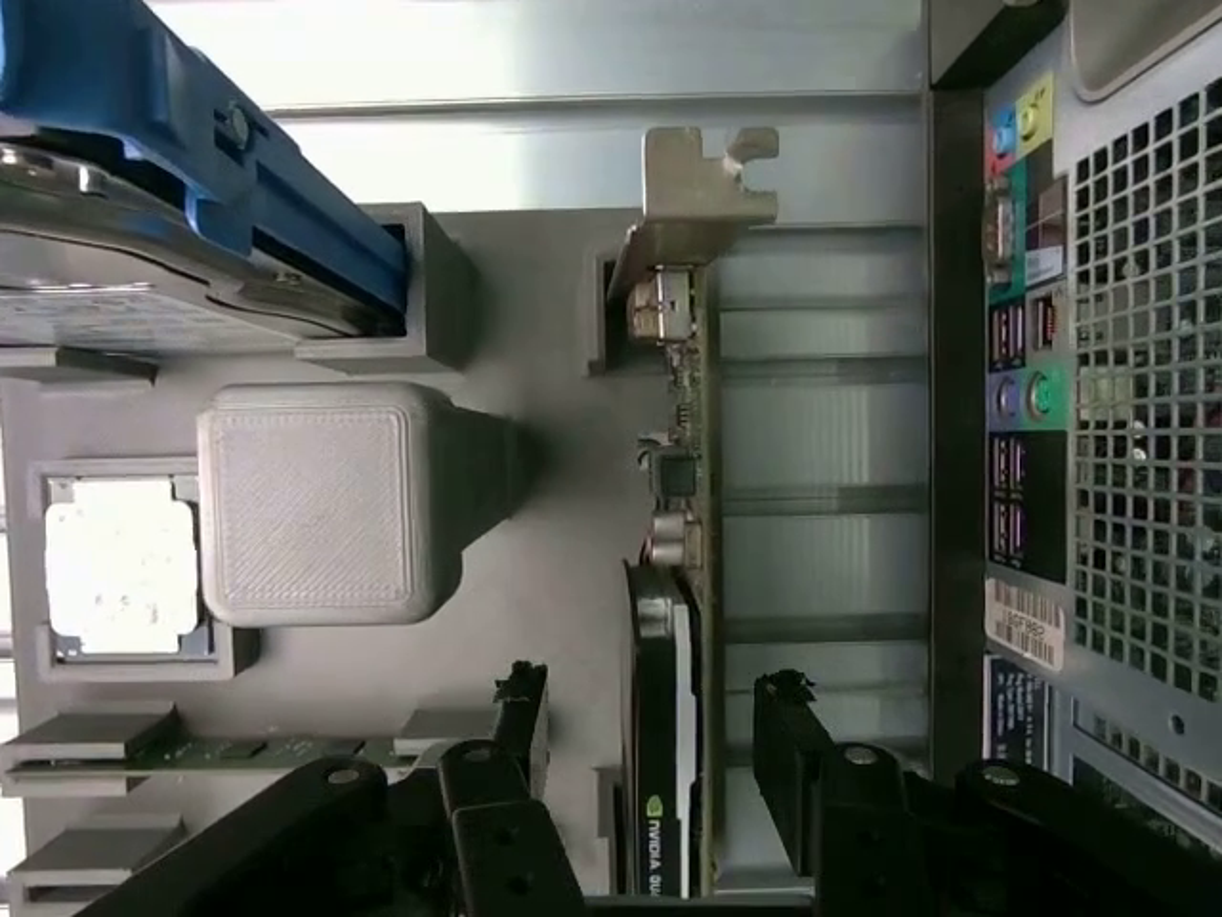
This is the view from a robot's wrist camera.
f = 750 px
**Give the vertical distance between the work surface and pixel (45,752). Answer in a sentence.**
It's 3.4 cm up.

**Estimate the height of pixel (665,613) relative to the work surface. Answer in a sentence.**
Its height is 7.9 cm.

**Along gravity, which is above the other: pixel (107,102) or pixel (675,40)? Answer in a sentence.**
Pixel (107,102) is higher.

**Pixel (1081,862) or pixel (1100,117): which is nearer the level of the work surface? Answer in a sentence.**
It's pixel (1100,117).

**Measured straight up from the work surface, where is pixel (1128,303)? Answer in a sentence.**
It's 7.3 cm up.

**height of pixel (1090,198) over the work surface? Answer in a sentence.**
It's 6.1 cm up.

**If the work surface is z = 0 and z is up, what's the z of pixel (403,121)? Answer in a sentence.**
It's 0.0 cm up.

